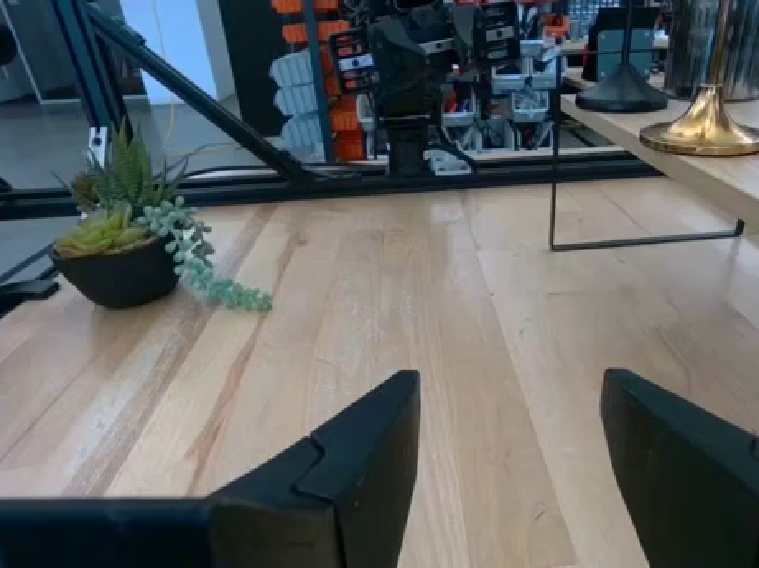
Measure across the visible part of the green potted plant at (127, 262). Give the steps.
Actual size ~ 11.1 cm
Endpoints: (82, 293), (195, 217)
Size in pixels = sqrt((195 - 82)**2 + (293 - 217)**2) = 136 px
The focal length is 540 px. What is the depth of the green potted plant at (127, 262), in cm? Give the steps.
Distance from the camera = focal length * actual size / size in pixels = 540 * 11.1 / 136 = 44.1 cm
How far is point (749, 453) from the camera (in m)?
0.069
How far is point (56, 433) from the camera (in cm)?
32.6
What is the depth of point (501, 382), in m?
0.355
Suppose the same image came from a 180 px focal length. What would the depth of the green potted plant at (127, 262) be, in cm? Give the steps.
Distance from the camera = focal length * actual size / size in pixels = 180 * 11.1 / 136 = 14.7 cm
